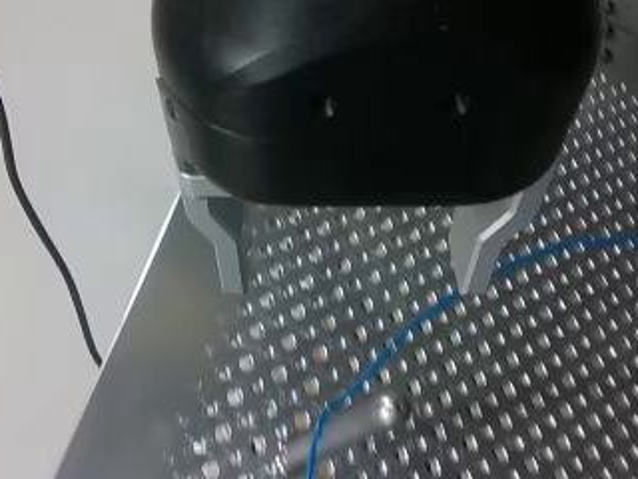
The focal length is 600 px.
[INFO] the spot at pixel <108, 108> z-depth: 39.3 centimeters
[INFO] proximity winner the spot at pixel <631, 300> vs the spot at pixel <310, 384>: the spot at pixel <310, 384>
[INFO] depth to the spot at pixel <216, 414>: 33.0 centimeters
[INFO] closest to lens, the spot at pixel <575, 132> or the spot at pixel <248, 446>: the spot at pixel <248, 446>
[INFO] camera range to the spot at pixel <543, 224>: 44.3 centimeters
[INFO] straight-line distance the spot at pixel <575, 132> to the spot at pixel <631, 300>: 14.0 centimeters
